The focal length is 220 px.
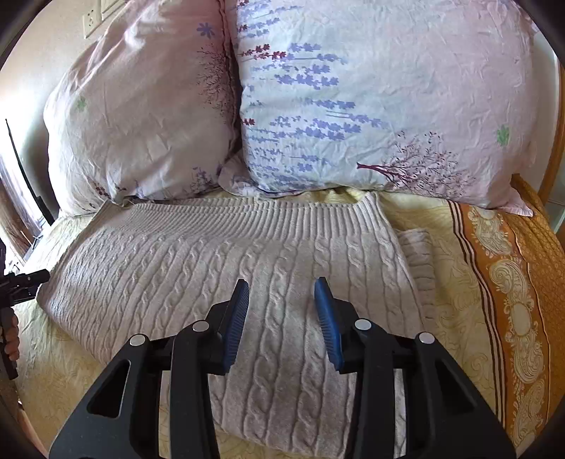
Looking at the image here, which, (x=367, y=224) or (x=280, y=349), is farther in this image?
(x=367, y=224)

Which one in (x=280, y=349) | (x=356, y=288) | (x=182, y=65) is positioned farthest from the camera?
(x=182, y=65)

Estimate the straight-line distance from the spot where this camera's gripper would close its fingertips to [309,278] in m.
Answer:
0.03

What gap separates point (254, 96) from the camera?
0.20m

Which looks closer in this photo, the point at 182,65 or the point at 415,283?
the point at 415,283

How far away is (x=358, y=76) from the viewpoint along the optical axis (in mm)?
141

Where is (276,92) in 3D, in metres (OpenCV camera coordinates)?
(-0.006, -0.132, 0.182)

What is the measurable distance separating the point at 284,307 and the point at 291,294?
10mm

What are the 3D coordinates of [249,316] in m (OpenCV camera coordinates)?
(-0.021, 0.056, 0.131)

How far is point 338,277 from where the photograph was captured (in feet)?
0.48

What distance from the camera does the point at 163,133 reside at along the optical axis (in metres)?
0.21

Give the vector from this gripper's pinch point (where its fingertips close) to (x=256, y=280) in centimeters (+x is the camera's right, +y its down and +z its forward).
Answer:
(-2.0, 0.1, 2.3)

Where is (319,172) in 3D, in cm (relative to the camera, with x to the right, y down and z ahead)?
(3.9, -5.9, 22.2)

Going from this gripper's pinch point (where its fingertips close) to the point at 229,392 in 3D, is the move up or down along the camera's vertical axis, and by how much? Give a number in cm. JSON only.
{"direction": "down", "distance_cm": 5.5}

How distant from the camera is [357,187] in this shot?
22.8cm

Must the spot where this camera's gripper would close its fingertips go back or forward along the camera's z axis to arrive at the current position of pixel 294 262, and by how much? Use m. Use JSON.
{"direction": "forward", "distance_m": 0.034}

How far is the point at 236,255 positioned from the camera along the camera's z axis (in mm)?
175

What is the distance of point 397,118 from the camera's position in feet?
0.50

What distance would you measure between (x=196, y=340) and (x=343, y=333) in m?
0.05

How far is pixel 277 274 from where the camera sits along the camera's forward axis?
0.507 ft

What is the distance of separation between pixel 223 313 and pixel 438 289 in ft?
0.53

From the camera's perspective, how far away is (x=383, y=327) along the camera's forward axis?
113 mm

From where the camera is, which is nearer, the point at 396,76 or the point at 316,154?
the point at 396,76

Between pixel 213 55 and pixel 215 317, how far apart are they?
0.27 meters

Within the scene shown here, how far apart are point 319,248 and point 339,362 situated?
4.52 inches

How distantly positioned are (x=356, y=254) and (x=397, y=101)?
5.26 inches

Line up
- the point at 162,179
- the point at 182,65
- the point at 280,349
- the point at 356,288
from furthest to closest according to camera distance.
the point at 162,179 > the point at 182,65 > the point at 356,288 > the point at 280,349
